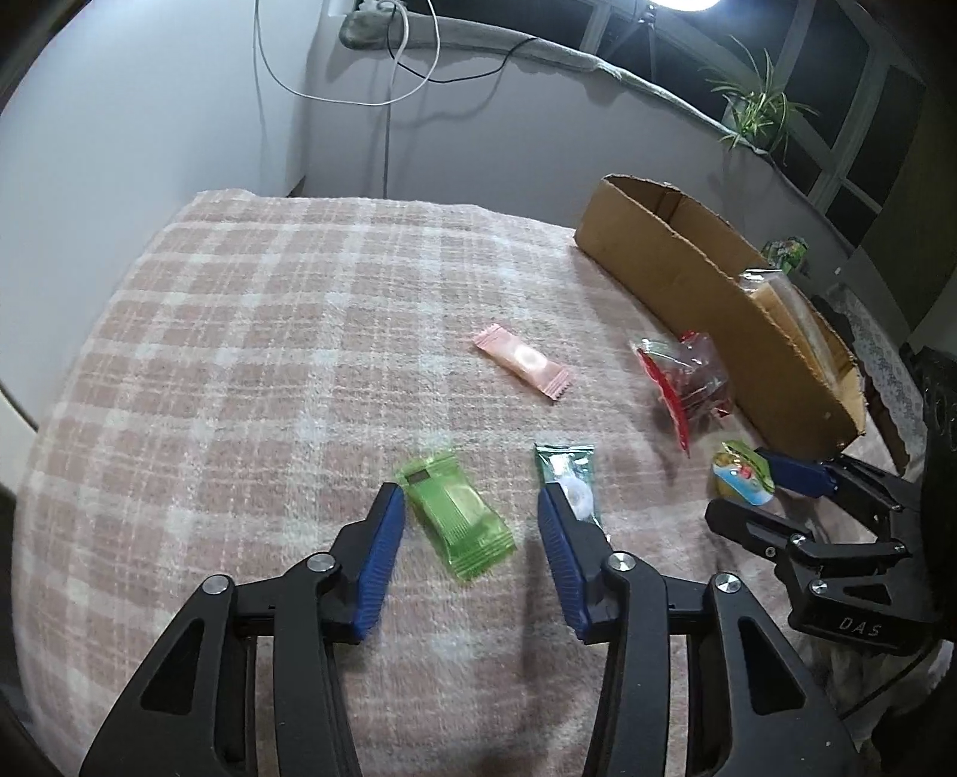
Q1. Camera-to-green snack packet @ column 466, row 532 range?
A1. 11.2 centimeters

Q2. How wide is the green snack packet @ column 466, row 532, for grasping purposes?
A2. 2.1 centimeters

Q3. What's the range from the camera to the cardboard box @ column 656, row 238?
A3. 19.7 centimeters

